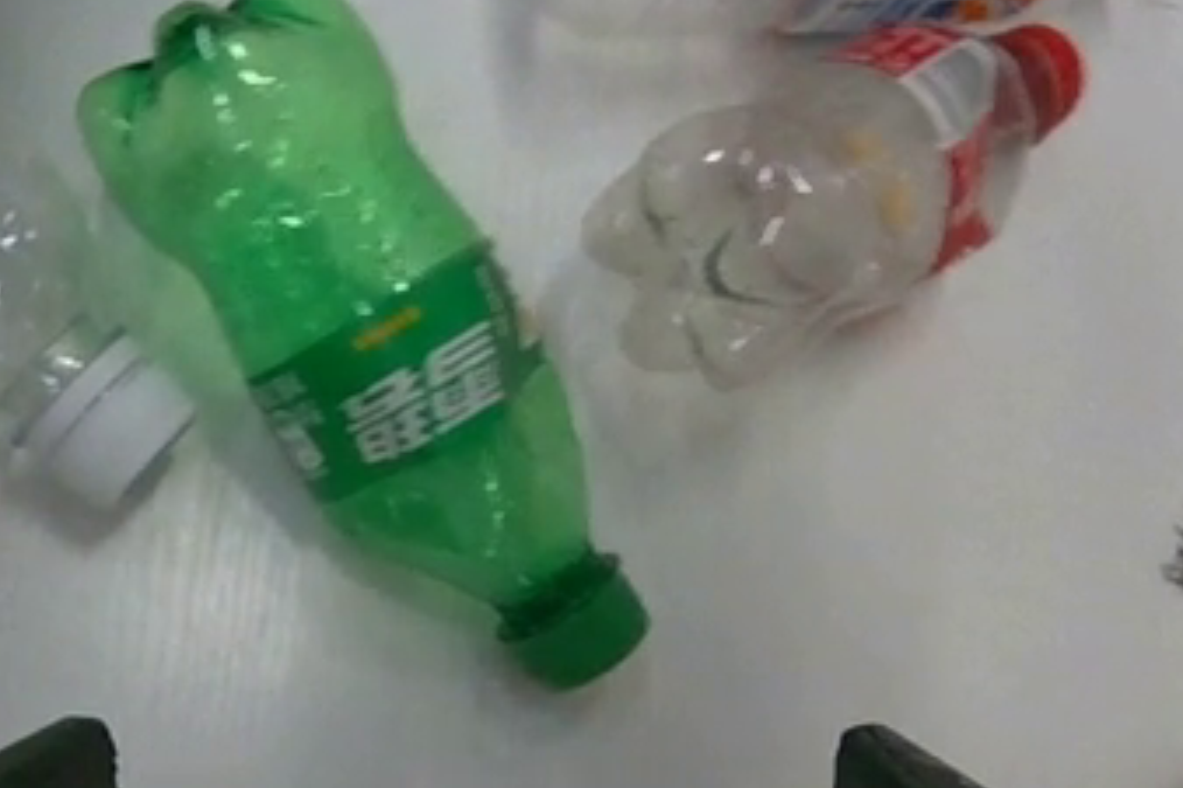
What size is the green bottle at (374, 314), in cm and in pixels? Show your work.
Real size ~ 15.9 cm
Endpoints: (174, 13), (609, 666)
Size in pixels = sqrt((609 - 174)**2 + (666 - 13)**2) = 785 px
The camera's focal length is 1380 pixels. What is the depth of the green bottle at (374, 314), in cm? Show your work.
Distance = focal length * real size / size in pixels = 1380 * 15.9 / 785 = 28.0 cm
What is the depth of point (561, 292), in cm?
34.0
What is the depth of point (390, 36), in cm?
33.7
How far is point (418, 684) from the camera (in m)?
0.311
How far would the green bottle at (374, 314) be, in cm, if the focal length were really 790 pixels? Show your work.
Distance = focal length * real size / size in pixels = 790 * 15.9 / 785 = 16.0 cm
